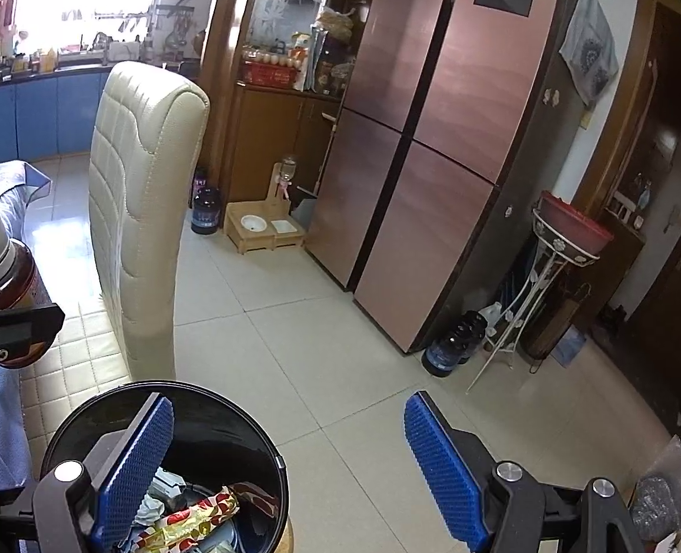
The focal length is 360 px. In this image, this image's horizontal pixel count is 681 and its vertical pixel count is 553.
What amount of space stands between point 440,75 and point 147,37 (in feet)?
9.61

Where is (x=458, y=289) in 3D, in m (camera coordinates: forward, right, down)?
(1.360, 0.460, 0.043)

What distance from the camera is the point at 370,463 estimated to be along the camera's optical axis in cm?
103.8

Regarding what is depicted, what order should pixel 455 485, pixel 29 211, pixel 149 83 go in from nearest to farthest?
pixel 455 485, pixel 149 83, pixel 29 211

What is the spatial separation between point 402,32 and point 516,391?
5.390ft

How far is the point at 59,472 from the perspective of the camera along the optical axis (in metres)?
0.05

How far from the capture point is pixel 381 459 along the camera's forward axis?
1063 millimetres

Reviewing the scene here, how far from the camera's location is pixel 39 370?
18.81 inches

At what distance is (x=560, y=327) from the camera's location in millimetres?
1588

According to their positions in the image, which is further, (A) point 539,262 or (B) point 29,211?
(B) point 29,211

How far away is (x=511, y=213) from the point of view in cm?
127.4

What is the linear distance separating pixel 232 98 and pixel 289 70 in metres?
0.31

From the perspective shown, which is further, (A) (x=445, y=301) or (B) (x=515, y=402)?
(B) (x=515, y=402)

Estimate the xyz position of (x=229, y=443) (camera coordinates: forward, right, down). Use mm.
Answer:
(337, -113, 174)

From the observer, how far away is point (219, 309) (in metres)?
1.40

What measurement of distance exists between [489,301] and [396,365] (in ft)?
2.06

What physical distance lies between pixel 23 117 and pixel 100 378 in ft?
9.39

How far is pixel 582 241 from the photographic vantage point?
1079mm

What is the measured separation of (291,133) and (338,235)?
2.035ft

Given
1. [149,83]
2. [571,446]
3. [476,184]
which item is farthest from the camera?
[571,446]

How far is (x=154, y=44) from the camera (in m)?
2.57

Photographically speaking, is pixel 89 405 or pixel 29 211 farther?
pixel 29 211

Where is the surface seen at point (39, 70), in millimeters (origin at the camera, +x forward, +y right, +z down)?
(1912, -2436, -1885)
